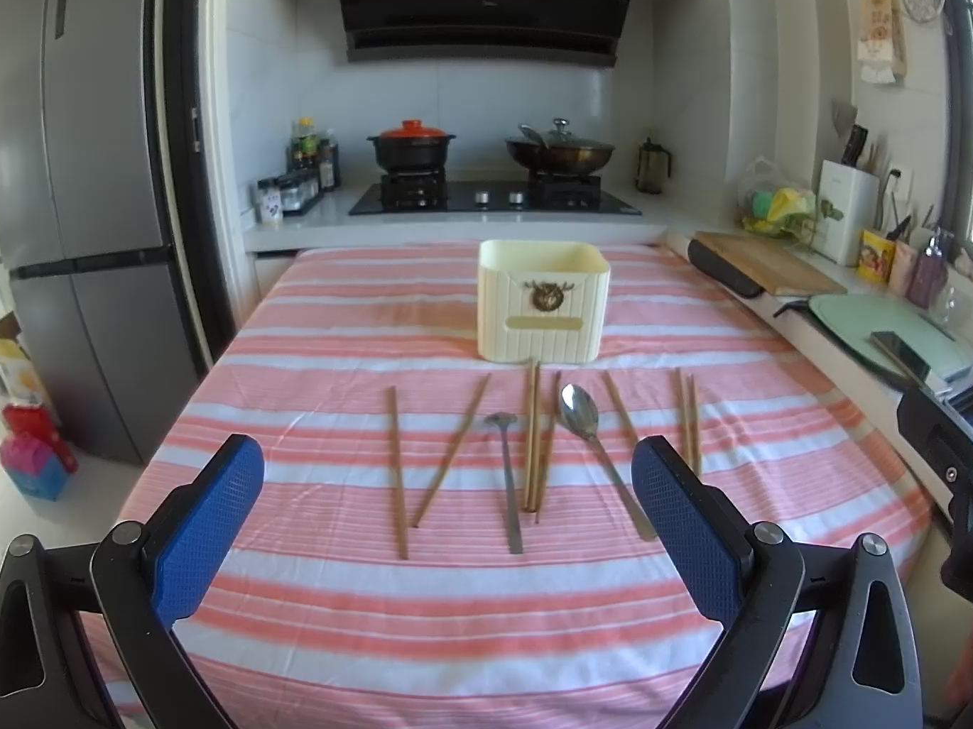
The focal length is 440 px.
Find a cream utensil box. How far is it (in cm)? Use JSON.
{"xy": [542, 294], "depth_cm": 50.8}
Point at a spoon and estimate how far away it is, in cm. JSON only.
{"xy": [577, 409], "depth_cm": 44.3}
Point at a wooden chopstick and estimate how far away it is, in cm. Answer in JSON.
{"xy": [471, 412], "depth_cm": 46.8}
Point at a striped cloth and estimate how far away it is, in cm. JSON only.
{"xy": [463, 652], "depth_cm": 22.7}
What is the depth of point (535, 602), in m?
0.26
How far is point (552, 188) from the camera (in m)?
1.17
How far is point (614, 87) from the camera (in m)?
1.33
